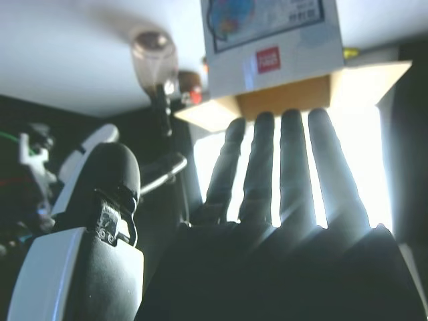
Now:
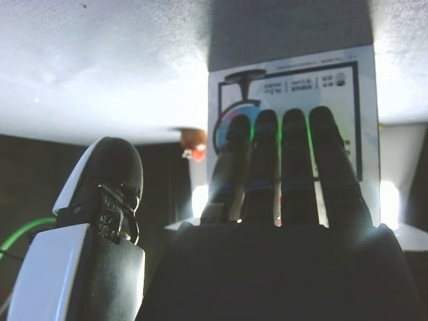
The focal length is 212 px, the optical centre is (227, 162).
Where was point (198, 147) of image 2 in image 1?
[195, 89]
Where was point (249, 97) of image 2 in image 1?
out of view
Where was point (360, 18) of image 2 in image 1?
out of view
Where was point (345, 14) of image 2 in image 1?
out of view
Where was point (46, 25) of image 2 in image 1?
out of view
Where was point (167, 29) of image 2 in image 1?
out of view
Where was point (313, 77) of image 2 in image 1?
out of view
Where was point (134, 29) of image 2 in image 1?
out of view
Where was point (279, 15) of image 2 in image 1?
out of view
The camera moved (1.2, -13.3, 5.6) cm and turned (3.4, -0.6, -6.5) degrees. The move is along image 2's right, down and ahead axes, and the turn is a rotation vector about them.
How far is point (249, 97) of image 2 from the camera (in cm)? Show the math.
Match in image 1: out of view, so can't triangulate
Depth by eye ≈ 19.3 cm
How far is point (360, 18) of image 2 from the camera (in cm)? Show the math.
Match in image 1: out of view, so can't triangulate
Depth by eye ≈ 13.6 cm
